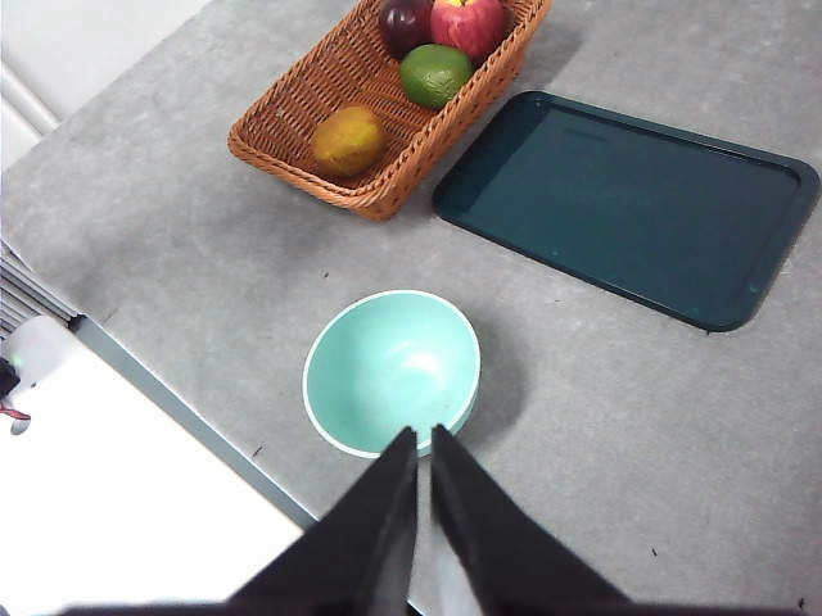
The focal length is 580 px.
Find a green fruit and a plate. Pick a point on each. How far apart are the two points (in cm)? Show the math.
Green fruit: at (434, 73), depth ≈ 52.3 cm
Plate: at (629, 204), depth ≈ 45.9 cm
Difference across the image ≈ 20.0 cm
Depth difference = 52.3 - 45.9 = 6.4 cm
Distance = √(difference across the image² + depth difference²) = √(20.0² + 6.4²) = 21.0 cm
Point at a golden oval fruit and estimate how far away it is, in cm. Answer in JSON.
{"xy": [346, 140], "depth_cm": 50.8}
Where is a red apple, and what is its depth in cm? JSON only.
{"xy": [470, 25], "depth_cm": 52.5}
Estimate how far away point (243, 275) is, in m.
0.52
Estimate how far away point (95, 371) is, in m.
0.50
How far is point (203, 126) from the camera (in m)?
0.66
